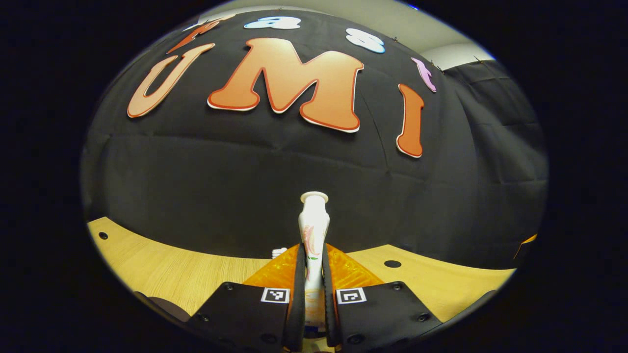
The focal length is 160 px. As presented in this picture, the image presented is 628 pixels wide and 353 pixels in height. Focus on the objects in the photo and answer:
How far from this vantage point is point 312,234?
4.67 inches

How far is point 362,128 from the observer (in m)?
0.430

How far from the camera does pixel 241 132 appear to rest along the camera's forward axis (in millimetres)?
319

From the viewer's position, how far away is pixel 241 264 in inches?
13.15

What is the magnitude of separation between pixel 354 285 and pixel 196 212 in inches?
15.42

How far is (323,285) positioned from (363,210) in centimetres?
41.9

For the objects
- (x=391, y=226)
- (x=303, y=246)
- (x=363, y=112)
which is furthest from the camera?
(x=391, y=226)

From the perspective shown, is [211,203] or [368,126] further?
[368,126]

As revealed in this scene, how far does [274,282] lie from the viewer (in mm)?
72

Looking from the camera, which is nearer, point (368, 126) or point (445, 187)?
point (368, 126)

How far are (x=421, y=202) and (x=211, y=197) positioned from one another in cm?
80.3

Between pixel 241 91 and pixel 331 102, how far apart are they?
0.792ft

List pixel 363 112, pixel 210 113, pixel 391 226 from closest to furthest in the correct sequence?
pixel 210 113 < pixel 363 112 < pixel 391 226

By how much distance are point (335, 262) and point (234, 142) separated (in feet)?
1.113

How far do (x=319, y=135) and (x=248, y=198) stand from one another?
25.1cm

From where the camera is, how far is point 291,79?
1.061ft

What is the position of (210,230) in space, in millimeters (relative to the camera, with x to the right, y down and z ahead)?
(-266, 143, 317)

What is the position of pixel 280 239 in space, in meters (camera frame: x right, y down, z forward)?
(-0.091, 0.179, 0.390)

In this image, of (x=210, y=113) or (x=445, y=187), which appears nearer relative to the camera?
(x=210, y=113)

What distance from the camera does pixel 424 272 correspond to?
0.325m

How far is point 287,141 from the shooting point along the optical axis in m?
0.363

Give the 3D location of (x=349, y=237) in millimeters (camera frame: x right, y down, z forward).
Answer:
(112, 209, 473)

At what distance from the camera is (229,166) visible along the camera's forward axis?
0.321m
